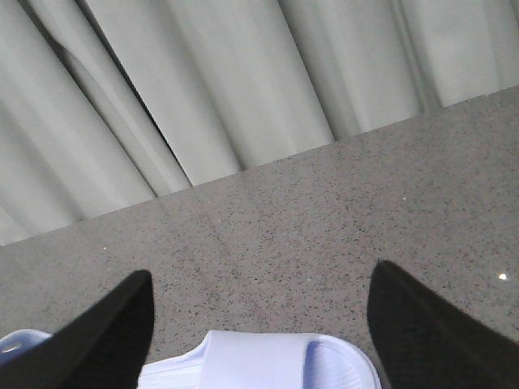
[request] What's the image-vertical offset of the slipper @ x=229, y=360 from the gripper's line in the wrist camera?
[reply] Down: 15.0 cm
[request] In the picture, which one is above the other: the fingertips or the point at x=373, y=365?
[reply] The fingertips
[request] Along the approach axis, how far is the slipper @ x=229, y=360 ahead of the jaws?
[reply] 13.0 cm
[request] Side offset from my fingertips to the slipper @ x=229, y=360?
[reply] Left: 2.3 cm
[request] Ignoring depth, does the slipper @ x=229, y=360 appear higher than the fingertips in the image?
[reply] No
